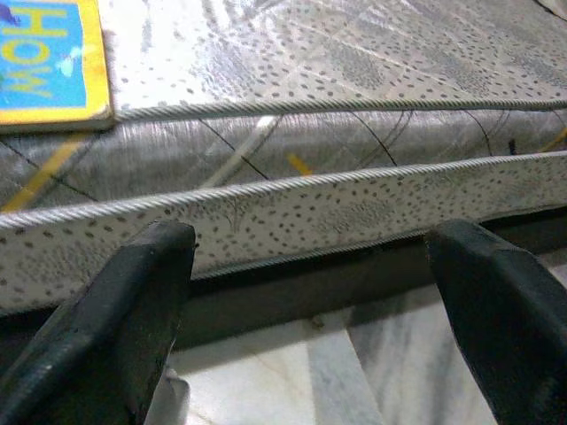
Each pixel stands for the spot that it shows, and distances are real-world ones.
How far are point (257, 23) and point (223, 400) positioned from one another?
0.510m

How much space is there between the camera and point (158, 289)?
7.3 cm

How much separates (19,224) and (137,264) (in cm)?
26.0

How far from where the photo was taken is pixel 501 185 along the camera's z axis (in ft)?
1.605

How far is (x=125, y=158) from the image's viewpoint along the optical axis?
27.3cm

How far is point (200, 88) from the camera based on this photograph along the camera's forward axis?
315mm

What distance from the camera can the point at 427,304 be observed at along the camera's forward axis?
70.7cm

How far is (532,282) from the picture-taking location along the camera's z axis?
6.5 cm

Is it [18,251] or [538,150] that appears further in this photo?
[538,150]

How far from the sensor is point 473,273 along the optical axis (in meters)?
0.079

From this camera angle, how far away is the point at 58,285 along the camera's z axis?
338 millimetres

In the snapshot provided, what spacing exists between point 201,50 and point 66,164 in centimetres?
17.8

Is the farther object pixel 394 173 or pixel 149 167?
pixel 394 173

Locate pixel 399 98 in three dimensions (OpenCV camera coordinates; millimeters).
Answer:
(119, -115, 377)

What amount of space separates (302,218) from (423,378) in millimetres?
425

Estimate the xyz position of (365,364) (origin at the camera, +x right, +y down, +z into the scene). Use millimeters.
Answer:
(135, 260, 606)

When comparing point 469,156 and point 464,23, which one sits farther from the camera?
point 464,23

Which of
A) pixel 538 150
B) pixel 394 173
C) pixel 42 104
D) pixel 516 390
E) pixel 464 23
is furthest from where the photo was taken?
pixel 464 23

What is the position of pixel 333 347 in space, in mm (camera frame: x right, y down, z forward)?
(82, 235, 612)

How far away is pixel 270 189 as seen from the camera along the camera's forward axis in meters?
0.331

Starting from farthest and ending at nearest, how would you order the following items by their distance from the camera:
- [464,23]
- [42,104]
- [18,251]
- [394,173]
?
1. [464,23]
2. [394,173]
3. [18,251]
4. [42,104]

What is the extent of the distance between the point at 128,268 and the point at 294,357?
56.9 cm

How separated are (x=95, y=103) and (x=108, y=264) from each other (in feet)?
0.779
